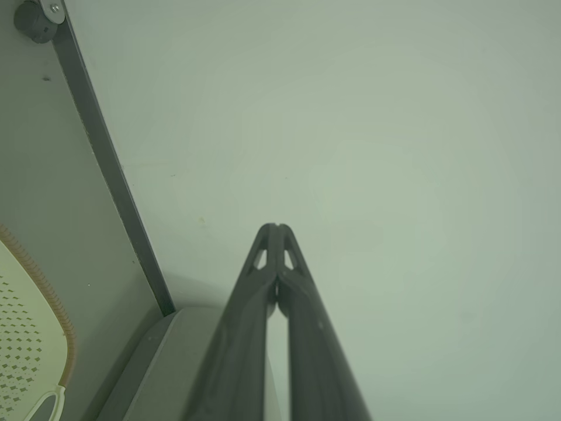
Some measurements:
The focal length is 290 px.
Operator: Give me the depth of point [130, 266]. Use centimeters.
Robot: That's 74.9 cm.
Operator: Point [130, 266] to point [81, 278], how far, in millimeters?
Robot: Roughly 164 mm in a straight line.
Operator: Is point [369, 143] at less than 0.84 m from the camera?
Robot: Yes
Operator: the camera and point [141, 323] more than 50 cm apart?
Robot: Yes
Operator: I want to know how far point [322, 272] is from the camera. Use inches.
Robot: I'd estimate 27.8 in.
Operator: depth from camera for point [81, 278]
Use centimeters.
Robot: Depth: 58.6 cm.
